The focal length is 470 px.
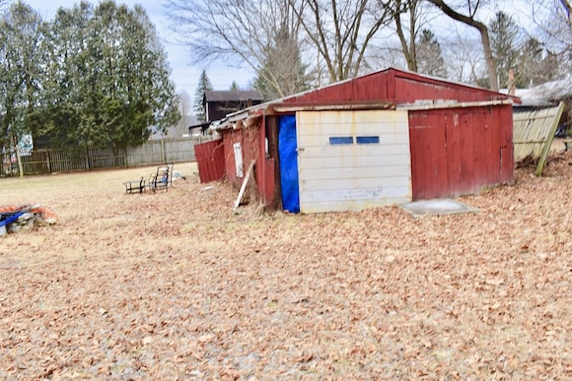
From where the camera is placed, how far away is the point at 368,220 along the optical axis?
8173mm

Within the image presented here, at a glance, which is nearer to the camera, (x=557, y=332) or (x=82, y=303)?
(x=557, y=332)

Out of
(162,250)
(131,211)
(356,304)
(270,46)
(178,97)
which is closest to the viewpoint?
(356,304)

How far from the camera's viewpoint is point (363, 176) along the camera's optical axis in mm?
9092

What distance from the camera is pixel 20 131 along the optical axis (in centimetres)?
2862

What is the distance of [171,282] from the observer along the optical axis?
17.4 feet

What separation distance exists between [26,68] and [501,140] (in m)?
28.3

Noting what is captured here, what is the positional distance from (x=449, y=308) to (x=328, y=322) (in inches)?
41.1

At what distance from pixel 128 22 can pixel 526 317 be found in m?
32.4

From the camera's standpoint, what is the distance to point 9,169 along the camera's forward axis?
2826cm

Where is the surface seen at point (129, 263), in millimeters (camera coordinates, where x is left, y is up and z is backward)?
(2093, -978, -6260)

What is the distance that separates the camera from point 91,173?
1080 inches

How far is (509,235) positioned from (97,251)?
19.3 ft

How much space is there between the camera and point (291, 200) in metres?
9.02

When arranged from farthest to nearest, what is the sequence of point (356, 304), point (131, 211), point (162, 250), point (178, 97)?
point (178, 97)
point (131, 211)
point (162, 250)
point (356, 304)

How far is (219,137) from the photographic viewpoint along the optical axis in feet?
55.6

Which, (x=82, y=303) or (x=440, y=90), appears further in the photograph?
(x=440, y=90)

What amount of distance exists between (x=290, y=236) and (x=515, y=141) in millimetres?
8346

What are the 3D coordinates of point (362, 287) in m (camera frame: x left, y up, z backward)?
(-0.77, -0.98, -4.68)

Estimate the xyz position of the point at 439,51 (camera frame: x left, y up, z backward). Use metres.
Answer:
(-12.09, 10.96, -36.89)

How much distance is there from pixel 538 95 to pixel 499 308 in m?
25.4

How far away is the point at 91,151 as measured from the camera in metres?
30.1

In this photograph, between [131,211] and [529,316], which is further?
[131,211]
